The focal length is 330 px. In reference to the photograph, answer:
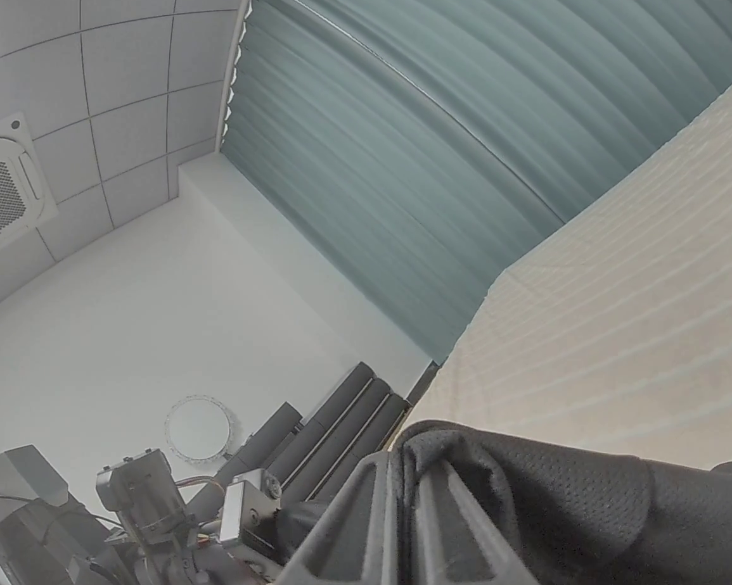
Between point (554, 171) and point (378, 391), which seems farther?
point (378, 391)

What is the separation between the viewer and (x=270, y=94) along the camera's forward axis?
2.21 metres

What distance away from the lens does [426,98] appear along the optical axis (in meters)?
1.61

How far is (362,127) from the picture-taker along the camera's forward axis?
6.386 feet

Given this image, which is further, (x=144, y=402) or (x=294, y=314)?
(x=294, y=314)

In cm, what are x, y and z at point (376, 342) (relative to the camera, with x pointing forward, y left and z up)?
(272.2, -8.8, -41.5)

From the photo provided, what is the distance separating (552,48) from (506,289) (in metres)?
1.12

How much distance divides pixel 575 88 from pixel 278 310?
2.66 metres

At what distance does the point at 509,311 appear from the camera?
1.05 metres

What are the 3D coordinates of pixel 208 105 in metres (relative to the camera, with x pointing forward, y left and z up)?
(2.429, 1.361, 1.569)

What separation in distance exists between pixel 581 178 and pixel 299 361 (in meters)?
2.42

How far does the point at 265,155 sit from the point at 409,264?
152.8 cm

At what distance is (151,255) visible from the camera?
2648mm

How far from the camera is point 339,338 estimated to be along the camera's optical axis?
2.62m

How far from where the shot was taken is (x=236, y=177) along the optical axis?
9.512 ft

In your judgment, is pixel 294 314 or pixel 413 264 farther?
pixel 294 314

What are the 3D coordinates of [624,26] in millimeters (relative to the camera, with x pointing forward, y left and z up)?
(870, -1053, 1111)

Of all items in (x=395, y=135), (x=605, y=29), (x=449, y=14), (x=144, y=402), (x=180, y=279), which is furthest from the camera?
(x=180, y=279)

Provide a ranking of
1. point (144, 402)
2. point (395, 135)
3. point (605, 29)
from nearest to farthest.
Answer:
point (605, 29), point (395, 135), point (144, 402)

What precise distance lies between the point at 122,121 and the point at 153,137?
35.4cm

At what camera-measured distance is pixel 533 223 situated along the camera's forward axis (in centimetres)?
164.7

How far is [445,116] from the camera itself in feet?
5.25

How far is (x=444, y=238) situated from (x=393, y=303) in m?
0.83
